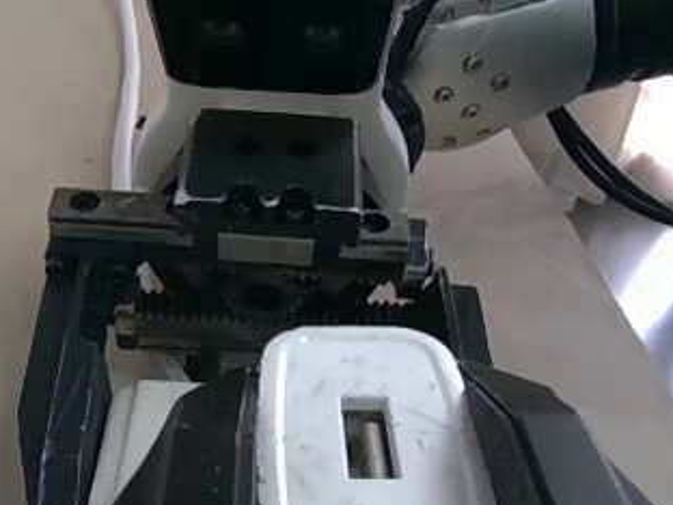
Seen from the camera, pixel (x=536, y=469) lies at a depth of 7.4 cm.
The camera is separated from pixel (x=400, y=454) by 8.2 cm.
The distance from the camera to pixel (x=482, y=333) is 16.8 cm.
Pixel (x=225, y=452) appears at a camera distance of 7.7 cm.
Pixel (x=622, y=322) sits 26.4 cm from the camera.
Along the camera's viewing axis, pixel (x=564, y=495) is 7.1 cm out.
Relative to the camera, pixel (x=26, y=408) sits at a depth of 14.4 cm.
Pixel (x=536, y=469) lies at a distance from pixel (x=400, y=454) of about 1.4 cm.
